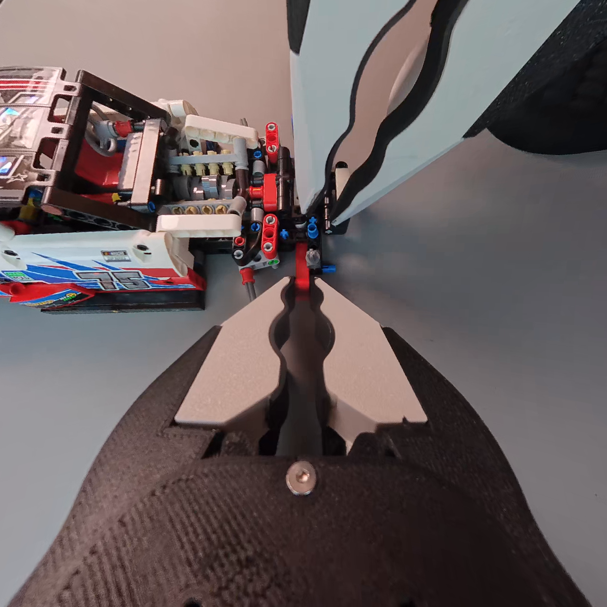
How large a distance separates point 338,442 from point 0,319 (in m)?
0.220

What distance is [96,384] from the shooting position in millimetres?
147

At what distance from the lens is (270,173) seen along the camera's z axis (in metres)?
0.155

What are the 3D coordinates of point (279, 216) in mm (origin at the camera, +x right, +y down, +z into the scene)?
(-13, -48, 140)

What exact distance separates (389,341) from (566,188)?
0.593ft

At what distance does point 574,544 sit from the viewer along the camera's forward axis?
0.117 meters

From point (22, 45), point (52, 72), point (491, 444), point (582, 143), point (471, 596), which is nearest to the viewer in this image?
point (471, 596)

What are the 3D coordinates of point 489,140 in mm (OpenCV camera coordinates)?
(129, -113, 177)

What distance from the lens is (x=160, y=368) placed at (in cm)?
14.8

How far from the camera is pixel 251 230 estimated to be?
139mm

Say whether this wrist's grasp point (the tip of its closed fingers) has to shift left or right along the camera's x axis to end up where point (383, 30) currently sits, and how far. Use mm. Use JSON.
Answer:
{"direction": "right", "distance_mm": 22}

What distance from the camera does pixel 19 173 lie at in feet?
0.331

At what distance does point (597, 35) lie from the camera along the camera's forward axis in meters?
0.067

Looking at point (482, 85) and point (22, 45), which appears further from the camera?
point (22, 45)

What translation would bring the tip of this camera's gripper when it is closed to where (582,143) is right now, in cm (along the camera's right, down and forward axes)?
(17.9, -8.8, 1.0)

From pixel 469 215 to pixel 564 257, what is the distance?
0.059m

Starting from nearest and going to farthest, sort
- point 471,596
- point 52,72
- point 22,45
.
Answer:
point 471,596
point 52,72
point 22,45

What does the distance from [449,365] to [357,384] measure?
0.307ft

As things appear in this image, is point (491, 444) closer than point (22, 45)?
Yes

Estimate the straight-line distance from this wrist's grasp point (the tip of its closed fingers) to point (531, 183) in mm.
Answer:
162

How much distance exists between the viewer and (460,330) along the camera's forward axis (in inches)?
5.71

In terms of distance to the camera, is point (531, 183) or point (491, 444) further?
point (531, 183)

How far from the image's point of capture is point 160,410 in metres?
0.066

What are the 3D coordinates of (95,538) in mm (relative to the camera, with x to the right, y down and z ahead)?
(-36, 41, 44)

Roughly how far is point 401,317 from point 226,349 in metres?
0.104

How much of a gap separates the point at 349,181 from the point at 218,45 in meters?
0.210

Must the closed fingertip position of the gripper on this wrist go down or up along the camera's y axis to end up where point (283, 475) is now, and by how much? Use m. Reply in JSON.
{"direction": "down", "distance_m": 0.049}
